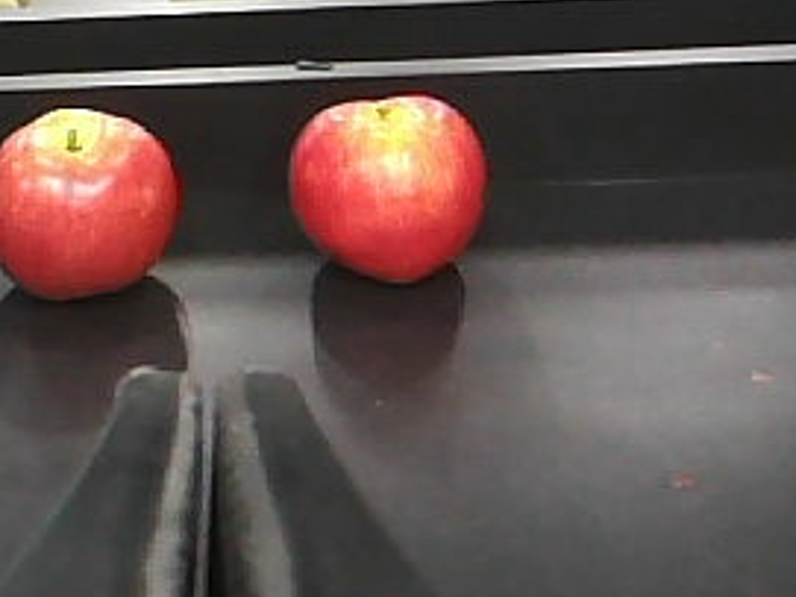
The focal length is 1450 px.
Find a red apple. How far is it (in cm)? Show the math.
Location: (77, 192)
Edges: (37, 118), (121, 287)
Apparent size = sqrt((121 - 37)^2 + (287 - 118)^2) = 189 px
Real size ≈ 9.3 cm
Depth = focal length * real size / apparent size = 1450 * 9.3 / 189 = 71.3 cm
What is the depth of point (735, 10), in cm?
89.0
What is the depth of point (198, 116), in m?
0.81
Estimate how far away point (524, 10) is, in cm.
89.5
